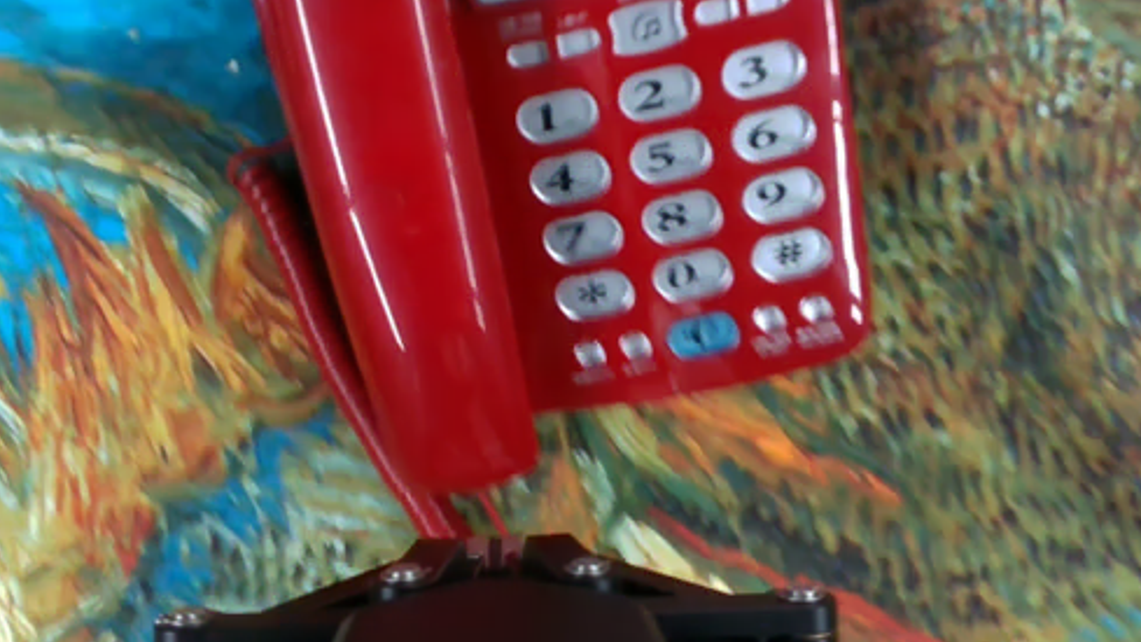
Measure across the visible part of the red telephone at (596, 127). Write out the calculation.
True size: about 15.9 cm
Endpoints: (303, 176), (846, 86)
Apparent size = sqrt((846 - 303)^2 + (176 - 86)^2) = 550 px
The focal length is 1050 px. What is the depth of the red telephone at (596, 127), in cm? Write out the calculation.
Depth = focal length * true size / apparent size = 1050 * 15.9 / 550 = 30.4 cm
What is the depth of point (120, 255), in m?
0.360
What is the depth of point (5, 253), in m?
0.362
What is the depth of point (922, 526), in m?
0.353
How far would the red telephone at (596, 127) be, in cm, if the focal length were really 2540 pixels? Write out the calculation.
Depth = focal length * true size / apparent size = 2540 * 15.9 / 550 = 73.4 cm
